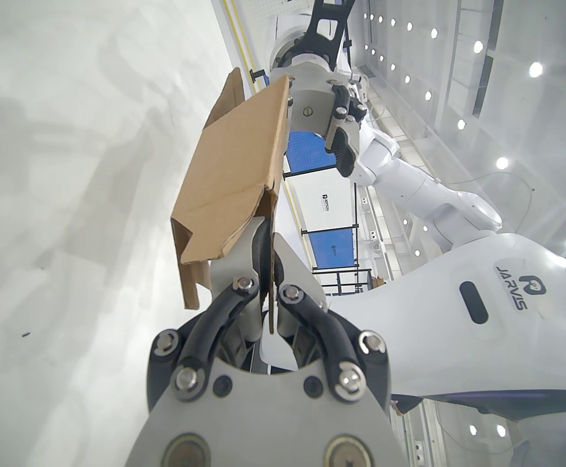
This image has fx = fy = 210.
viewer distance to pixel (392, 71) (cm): 536
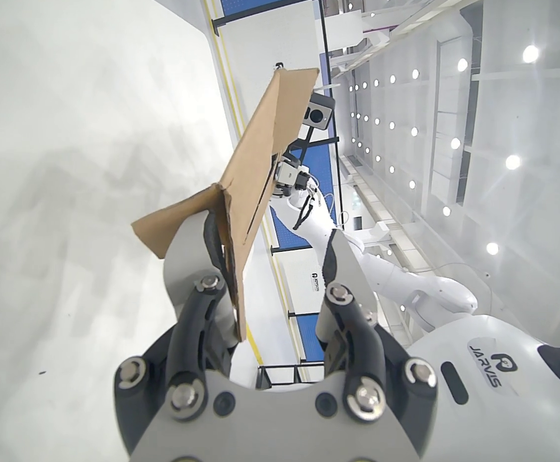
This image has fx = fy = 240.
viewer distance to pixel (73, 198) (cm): 20
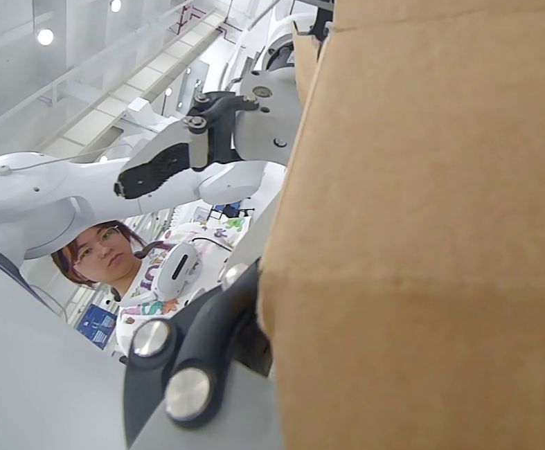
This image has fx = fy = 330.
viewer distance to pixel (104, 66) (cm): 494
